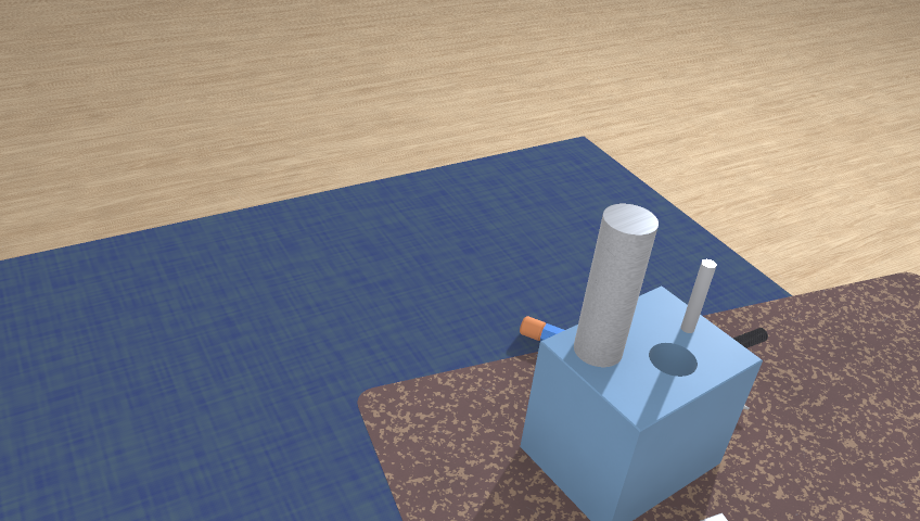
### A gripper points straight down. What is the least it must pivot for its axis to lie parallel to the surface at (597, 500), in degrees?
0

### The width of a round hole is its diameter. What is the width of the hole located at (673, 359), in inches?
0.8

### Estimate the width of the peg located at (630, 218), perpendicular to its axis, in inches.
0.8

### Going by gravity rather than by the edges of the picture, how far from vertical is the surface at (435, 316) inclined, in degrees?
90

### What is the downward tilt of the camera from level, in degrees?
37

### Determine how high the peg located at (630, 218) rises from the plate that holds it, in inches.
2.6

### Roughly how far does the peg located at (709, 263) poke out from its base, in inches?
1.4

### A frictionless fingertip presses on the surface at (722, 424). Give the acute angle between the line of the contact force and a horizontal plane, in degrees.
0

